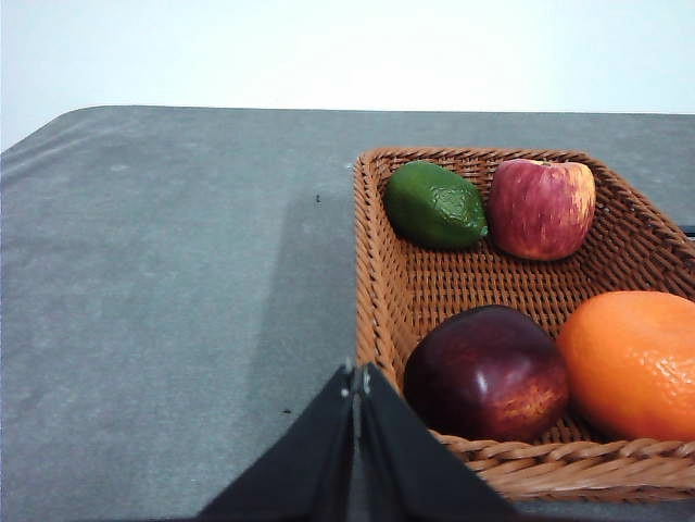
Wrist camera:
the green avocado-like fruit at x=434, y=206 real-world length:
81 millimetres
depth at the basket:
245 millimetres
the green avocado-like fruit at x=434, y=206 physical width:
58 millimetres
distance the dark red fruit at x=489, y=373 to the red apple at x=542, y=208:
166 millimetres
